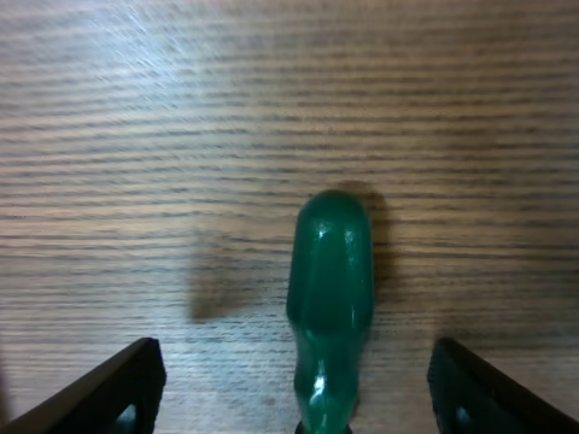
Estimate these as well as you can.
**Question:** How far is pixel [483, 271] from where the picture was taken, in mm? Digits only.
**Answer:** 94

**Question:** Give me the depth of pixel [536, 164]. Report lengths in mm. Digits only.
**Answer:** 86

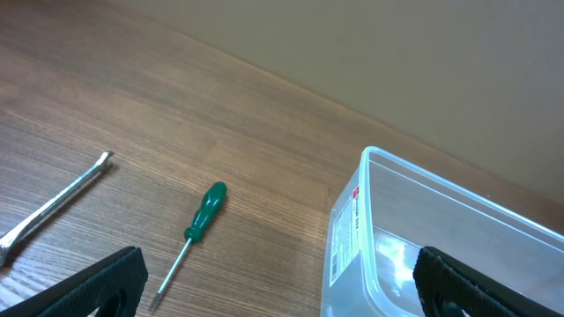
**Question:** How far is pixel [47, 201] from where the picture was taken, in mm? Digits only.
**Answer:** 236

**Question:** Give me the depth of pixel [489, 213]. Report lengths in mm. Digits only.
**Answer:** 320

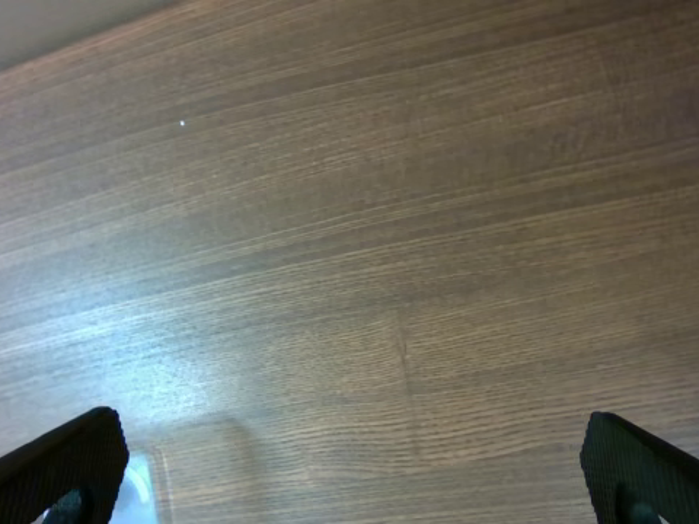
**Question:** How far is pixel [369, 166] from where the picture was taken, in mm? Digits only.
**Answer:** 333

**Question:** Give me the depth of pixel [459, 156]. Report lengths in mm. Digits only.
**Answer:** 320

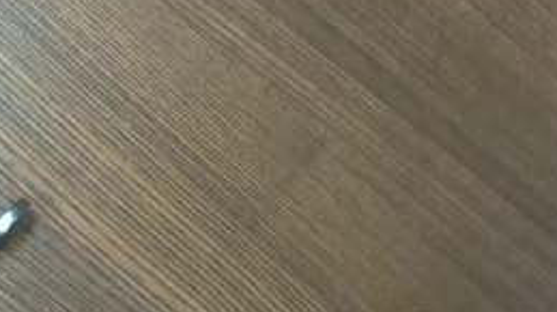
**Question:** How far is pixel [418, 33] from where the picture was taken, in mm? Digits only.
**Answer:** 335

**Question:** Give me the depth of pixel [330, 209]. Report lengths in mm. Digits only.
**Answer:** 301

